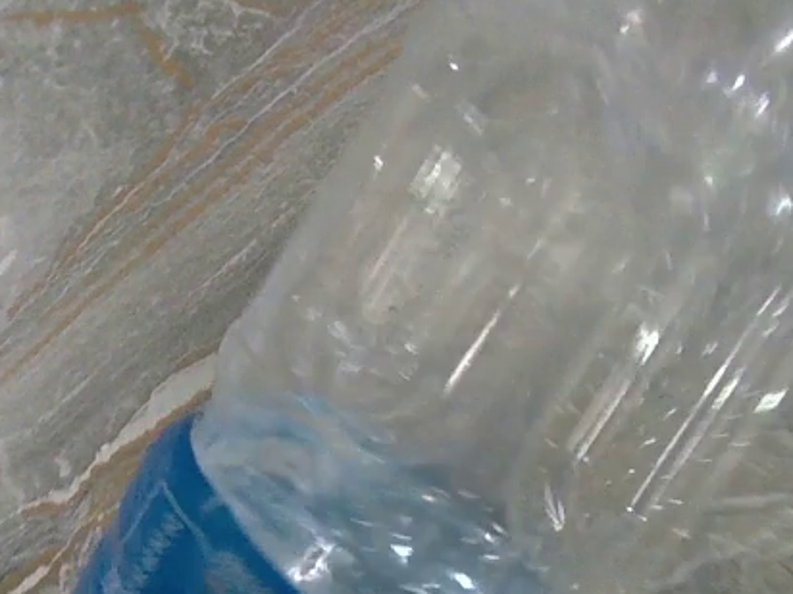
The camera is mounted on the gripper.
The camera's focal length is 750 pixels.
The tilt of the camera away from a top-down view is 20°.
